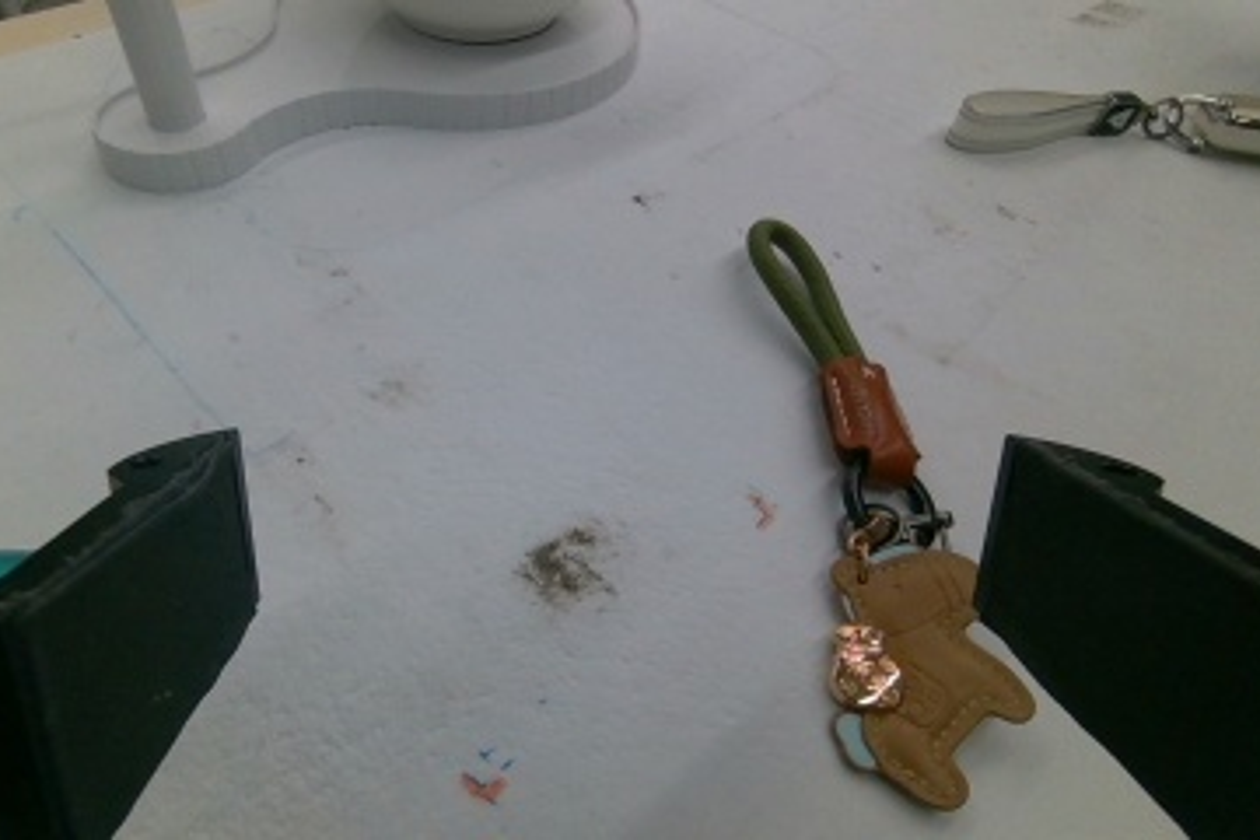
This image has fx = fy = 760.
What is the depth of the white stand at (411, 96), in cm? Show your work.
Real size ≈ 19.5 cm
Edges: (117, 96), (607, 96)
Size in the image = 607 - 117 = 490 px
Depth = focal length * real size / size in the image = 760 * 19.5 / 490 = 30.2 cm
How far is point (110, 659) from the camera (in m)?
0.07
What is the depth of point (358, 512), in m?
0.20
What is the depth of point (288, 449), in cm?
20.7
